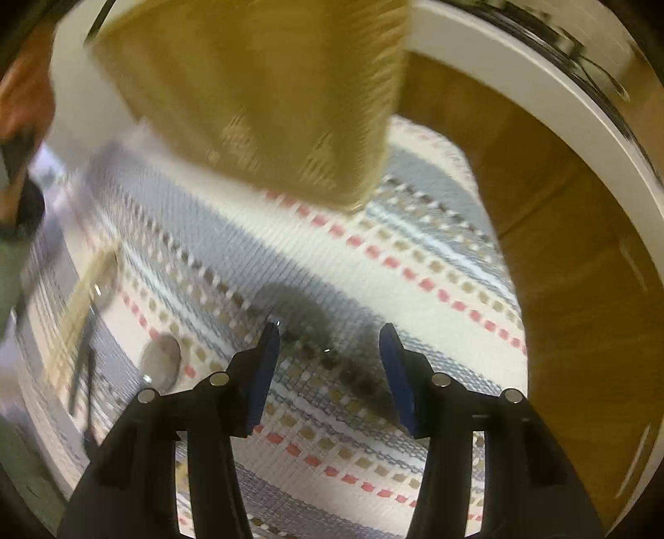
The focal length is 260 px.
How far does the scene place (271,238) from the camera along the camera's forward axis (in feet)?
0.53

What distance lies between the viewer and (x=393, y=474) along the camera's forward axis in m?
0.12

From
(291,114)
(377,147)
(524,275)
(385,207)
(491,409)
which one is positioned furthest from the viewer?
(524,275)

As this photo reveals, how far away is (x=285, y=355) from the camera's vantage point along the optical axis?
13.9 cm

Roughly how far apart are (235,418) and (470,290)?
5.89 inches

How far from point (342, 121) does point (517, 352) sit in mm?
177

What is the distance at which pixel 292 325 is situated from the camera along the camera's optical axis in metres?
0.14

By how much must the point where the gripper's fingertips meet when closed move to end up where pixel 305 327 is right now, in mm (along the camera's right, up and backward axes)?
(-16, 4, -14)

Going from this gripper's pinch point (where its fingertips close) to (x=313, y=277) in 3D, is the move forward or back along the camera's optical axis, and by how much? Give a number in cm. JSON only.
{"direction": "forward", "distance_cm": 2.3}

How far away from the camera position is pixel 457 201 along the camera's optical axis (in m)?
0.17

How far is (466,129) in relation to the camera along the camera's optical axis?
0.704ft

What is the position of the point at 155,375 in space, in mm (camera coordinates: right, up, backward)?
(-118, -71, -131)

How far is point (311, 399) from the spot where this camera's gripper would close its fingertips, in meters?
0.04

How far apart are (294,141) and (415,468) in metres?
0.20

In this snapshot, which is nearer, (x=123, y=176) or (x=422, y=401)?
(x=422, y=401)

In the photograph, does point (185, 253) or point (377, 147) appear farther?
point (185, 253)

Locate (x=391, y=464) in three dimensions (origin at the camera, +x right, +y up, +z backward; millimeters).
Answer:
(36, -117, -117)

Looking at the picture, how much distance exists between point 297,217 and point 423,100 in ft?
0.62

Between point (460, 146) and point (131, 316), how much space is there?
353 millimetres

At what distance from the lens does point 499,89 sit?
0.14m

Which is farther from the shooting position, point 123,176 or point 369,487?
point 123,176

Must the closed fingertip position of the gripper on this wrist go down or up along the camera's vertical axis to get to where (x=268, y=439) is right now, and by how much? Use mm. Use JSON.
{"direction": "down", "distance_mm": 63}

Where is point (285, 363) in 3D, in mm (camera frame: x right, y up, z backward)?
(-26, -53, -137)

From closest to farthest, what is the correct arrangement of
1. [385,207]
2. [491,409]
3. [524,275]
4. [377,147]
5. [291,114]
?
[491,409] → [291,114] → [377,147] → [385,207] → [524,275]

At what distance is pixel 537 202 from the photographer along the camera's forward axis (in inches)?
9.26

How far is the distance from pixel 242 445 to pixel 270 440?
1.9cm

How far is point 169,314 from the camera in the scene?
0.14 meters
